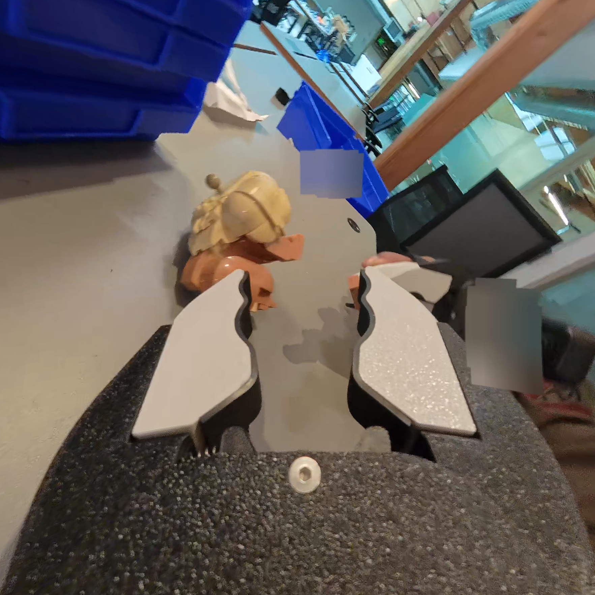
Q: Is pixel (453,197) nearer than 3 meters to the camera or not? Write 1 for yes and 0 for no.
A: 1
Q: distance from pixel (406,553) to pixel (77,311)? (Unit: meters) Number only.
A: 0.172
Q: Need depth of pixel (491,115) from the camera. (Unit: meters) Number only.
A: 3.727
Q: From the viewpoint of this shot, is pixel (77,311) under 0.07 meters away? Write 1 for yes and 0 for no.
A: 0
